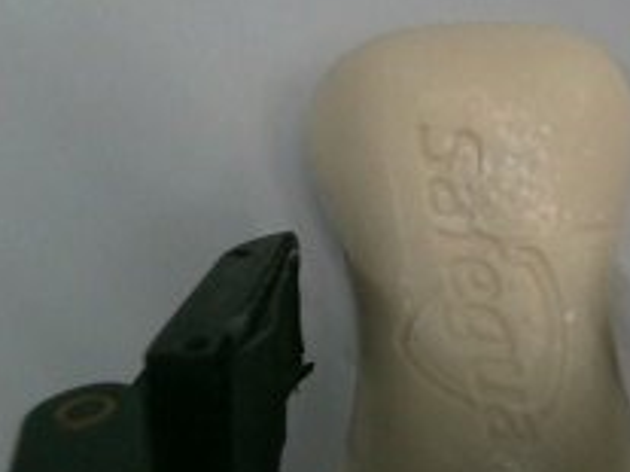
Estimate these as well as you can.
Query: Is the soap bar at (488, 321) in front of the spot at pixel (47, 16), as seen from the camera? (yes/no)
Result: Yes
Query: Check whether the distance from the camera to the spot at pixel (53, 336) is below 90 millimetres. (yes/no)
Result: No
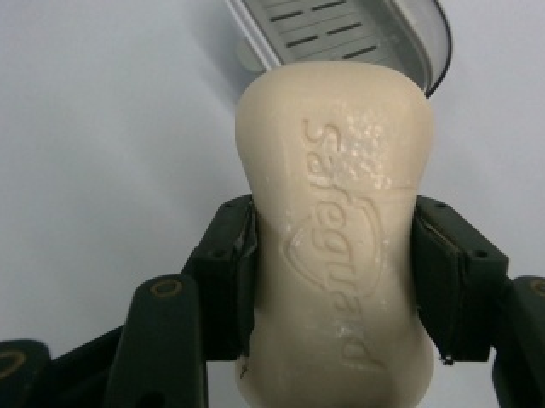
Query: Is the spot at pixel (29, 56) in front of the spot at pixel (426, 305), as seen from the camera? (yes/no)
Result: No
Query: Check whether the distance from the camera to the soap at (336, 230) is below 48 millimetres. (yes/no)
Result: No
